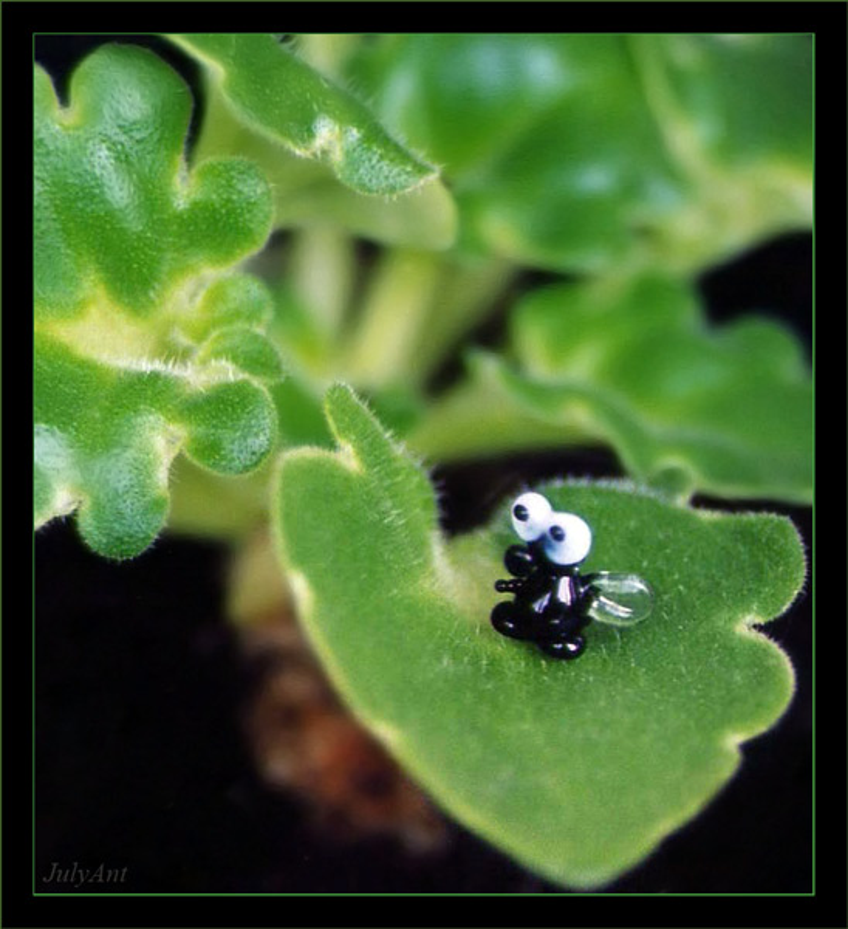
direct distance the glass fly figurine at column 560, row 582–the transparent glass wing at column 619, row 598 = 0.004 metres.
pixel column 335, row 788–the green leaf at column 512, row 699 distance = 0.044 metres.
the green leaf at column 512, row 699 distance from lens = 0.118 metres.
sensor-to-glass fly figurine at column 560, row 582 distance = 0.125 metres.
